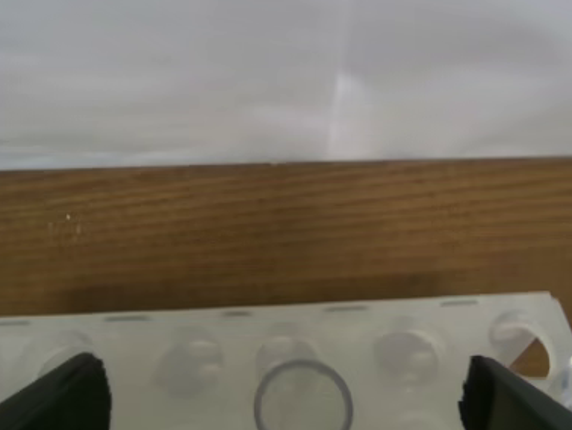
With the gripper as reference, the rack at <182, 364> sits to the left.
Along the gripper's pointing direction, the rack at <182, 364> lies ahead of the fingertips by 22 mm.
